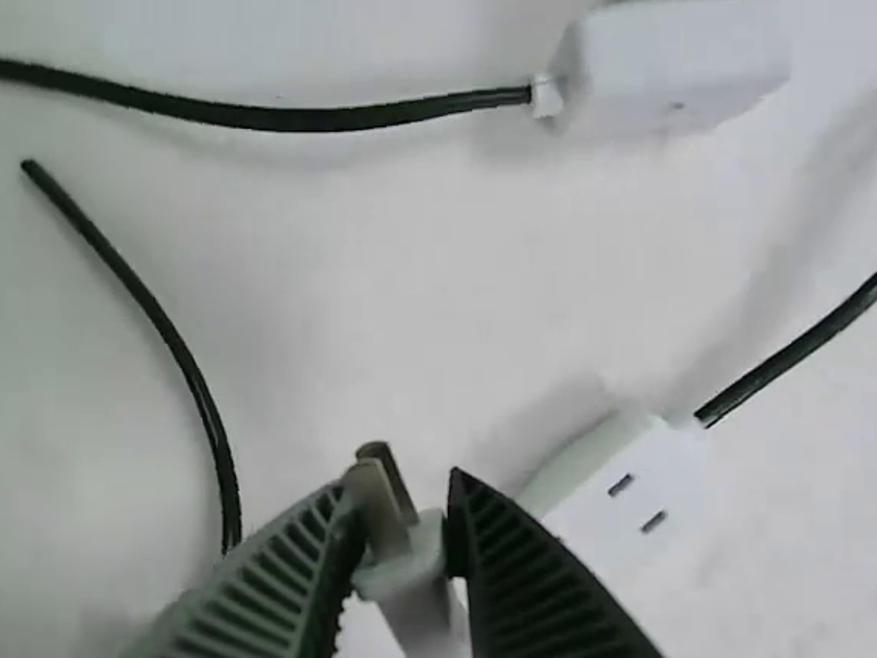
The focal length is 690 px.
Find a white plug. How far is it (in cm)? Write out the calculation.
Position in the image: (643, 68)
Edges: (549, 69), (788, 69)
Size in the image = 788 - 549 = 239 px
Physical size ≈ 5.0 cm
Distance from the camera = focal length · physical size / size in the image = 690 · 5.0 / 239 = 14.4 cm
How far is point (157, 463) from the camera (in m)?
0.174
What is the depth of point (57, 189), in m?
0.167
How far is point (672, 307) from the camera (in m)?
0.177
